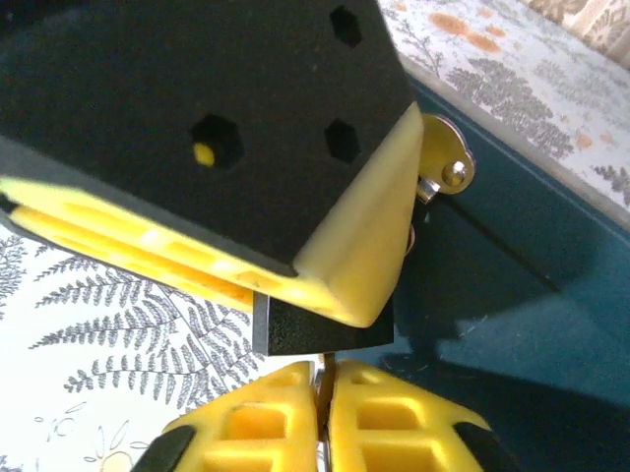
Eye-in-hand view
Question: What's the z-distance of the metal hasp near column 447, row 162 from the camera, in mm?
Answer: 83

Question: In the end effector frame, what up/down move lines me up with the metal hasp near column 447, row 162, in mm? Positive means up.
Answer: 51

Question: How big is the sideways gap from the hand to the metal hasp near column 447, row 162, and which way, in mm? Count left as positive.
Answer: -27

